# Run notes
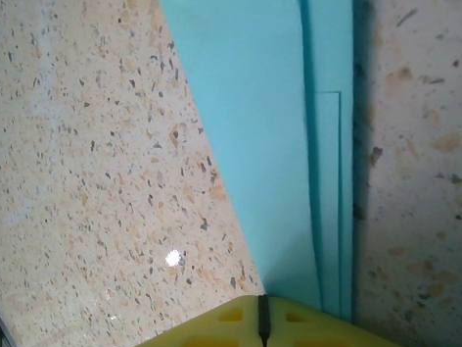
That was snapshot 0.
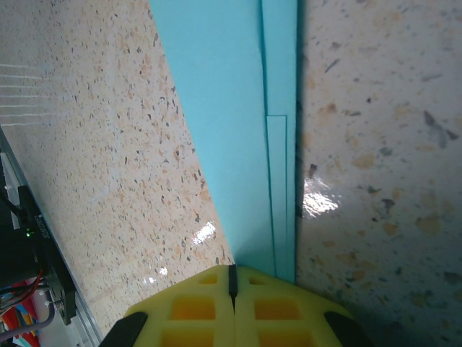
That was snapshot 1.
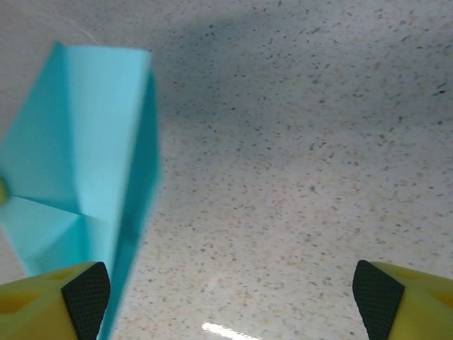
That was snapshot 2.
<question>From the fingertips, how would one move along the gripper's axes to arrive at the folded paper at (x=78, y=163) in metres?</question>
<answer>Left: 0.08 meters, up: 0.01 meters, forward: 0.07 meters</answer>
